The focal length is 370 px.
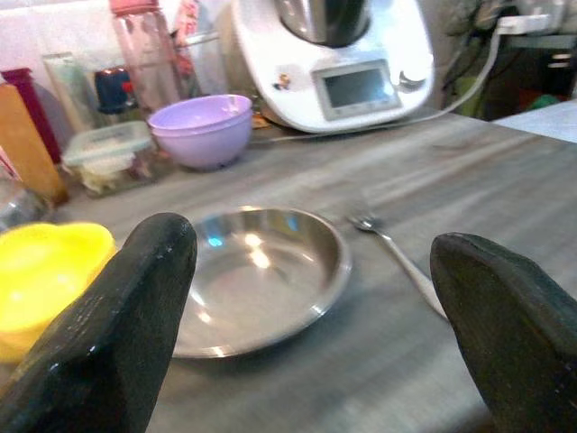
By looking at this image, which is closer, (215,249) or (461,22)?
(215,249)

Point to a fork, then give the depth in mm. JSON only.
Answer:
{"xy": [415, 274], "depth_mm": 257}

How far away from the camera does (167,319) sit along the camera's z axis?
80mm

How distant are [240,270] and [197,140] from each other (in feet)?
0.756

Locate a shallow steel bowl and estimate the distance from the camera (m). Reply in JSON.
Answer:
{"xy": [257, 271], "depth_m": 0.279}

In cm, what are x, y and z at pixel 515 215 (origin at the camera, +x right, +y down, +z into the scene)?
(19.2, 0.1, 30.8)

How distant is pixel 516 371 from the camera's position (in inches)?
2.65

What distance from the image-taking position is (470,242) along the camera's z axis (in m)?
0.087

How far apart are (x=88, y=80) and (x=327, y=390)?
2.100ft

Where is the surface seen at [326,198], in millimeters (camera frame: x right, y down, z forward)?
(38, -17, 384)

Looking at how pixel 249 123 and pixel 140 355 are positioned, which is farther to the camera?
pixel 249 123

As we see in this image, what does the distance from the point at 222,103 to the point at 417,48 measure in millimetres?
316

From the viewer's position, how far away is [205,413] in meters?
0.189

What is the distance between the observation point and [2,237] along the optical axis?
0.263m

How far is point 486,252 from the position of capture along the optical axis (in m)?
0.080

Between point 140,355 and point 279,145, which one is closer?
point 140,355

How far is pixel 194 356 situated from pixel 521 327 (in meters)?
0.168

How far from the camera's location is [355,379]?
0.194 metres

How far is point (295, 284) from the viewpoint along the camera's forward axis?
0.855 ft
